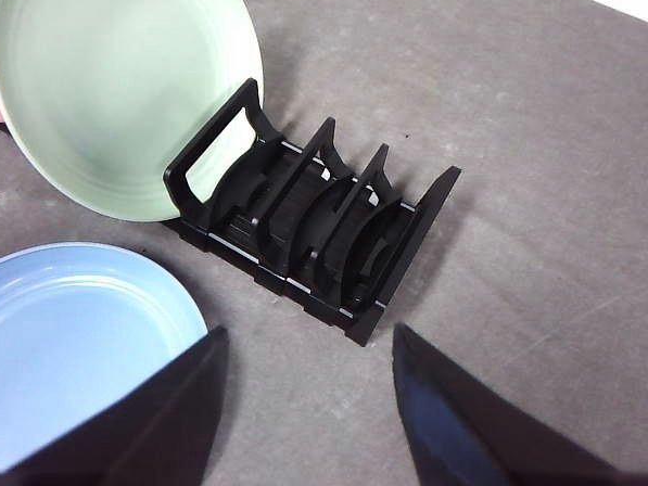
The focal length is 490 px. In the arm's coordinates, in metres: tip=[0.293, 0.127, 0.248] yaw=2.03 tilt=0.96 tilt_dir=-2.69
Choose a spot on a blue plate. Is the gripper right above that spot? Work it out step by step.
Blue plate: pixel (61, 357)
Going straight down, the gripper lands at: (303, 466)
Gap right in the picture ≈ -0.160 m
Gap up in the picture ≈ 0.061 m
Picture right, in the arm's axes = (cos(yaw), sin(yaw)) = (cos(2.03), sin(2.03)) = (-0.443, 0.896)
Picture up, in the arm's axes = (-sin(yaw), cos(yaw)) = (-0.896, -0.443)
Move = gap right × picture right + gap up × picture up = -0.160 × (-0.443, 0.896) + 0.061 × (-0.896, -0.443) = (0.016, -0.170) m
Target = tip + move = (0.293, 0.127) + (0.016, -0.170) = (0.309, -0.043) m
Distance to move = √(0.016² + (-0.170)²) = 0.171 m
Lined up (within 0.02 m)? 0.171 ≥ 0.02, so no
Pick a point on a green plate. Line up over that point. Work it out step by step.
Green plate: pixel (116, 85)
Going straight down, the gripper lands at: (303, 466)
Gap right in the picture ≈ -0.132 m
Gap up in the picture ≈ 0.221 m
Picture right, in the arm's axes = (cos(yaw), sin(yaw)) = (cos(2.03), sin(2.03)) = (-0.443, 0.896)
Picture up, in the arm's axes = (-sin(yaw), cos(yaw)) = (-0.896, -0.443)
Move = gap right × picture right + gap up × picture up = -0.132 × (-0.443, 0.896) + 0.221 × (-0.896, -0.443) = (-0.140, -0.216) m
Target = tip + move = (0.293, 0.127) + (-0.140, -0.216) = (0.153, -0.089) m
Distance to move = √((-0.140)² + (-0.216)²) = 0.257 m
Lined up already (within 0.02 m)? 0.257 ≥ 0.02, so no
